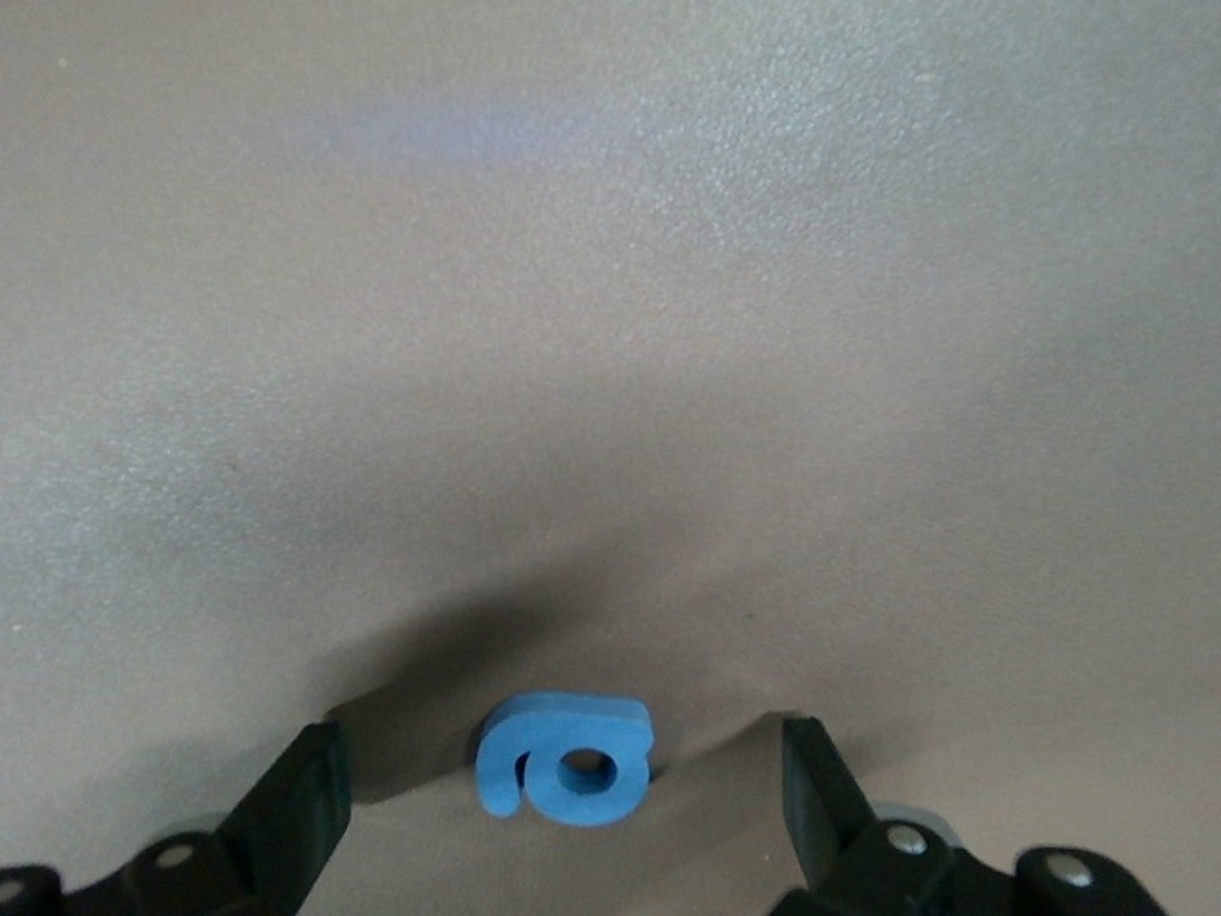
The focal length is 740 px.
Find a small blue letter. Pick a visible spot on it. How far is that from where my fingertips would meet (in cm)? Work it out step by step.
Where the fingertips would meet: pixel (566, 729), depth ~ 16.4 cm
Small blue letter: pixel (537, 726), depth ~ 13.8 cm
Ahead = object depth - fingertip depth = 13.8 - 16.4 = -2.6 cm
Right of the fingertips ~ -0.4 cm
Down from the fingertips ~ -1.0 cm
Distance = sqrt(ahead**2 + right**2 + down**2) = sqrt((-2.6)**2 + (-0.4)**2 + (-1.0)**2) = 2.8 cm
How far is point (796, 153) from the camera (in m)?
0.128
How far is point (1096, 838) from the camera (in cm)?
15.3
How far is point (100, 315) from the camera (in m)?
0.130
